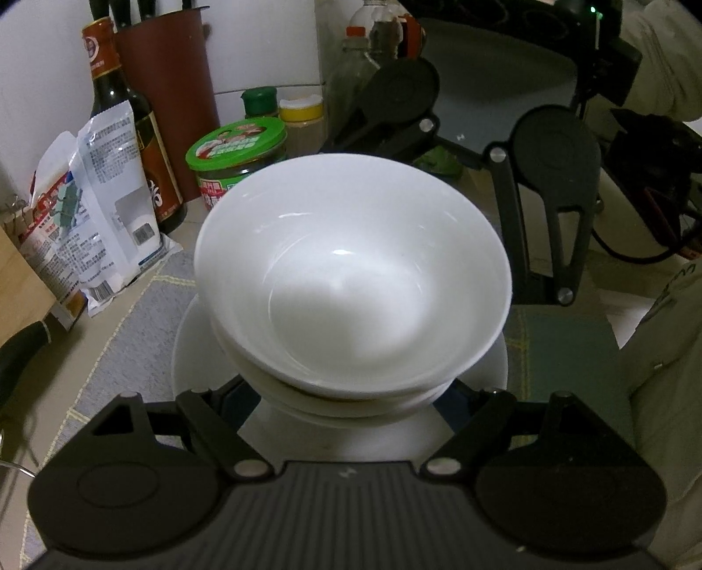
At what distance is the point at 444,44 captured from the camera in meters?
0.12

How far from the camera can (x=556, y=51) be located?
85mm

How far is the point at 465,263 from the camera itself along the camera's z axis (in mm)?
120

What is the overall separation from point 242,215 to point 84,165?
0.20 metres

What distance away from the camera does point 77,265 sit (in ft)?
0.67

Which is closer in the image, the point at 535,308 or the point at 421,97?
the point at 421,97

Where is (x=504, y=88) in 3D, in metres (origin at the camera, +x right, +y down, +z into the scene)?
(0.068, -0.088, 0.108)

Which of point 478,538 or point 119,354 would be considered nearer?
point 478,538

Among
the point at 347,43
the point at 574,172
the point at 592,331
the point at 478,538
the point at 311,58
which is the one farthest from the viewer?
the point at 311,58

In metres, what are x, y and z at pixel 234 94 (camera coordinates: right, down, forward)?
(-0.144, -0.256, 0.344)

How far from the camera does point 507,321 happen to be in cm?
20.4

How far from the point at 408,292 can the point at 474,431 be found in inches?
3.02

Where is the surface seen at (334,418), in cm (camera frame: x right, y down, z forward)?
(-0.4, 3.8, 9.5)

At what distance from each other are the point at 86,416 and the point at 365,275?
21.9cm

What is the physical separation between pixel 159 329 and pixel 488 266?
0.736ft

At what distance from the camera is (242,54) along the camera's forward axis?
0.30 metres

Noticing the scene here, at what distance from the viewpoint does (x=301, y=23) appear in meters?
0.27

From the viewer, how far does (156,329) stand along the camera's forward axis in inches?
8.60

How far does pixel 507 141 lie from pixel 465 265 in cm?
5.7

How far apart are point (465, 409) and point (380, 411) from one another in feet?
0.12

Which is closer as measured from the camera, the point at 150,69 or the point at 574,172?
the point at 574,172

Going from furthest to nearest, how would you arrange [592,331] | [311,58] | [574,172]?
[311,58], [592,331], [574,172]

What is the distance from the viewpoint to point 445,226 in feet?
0.42
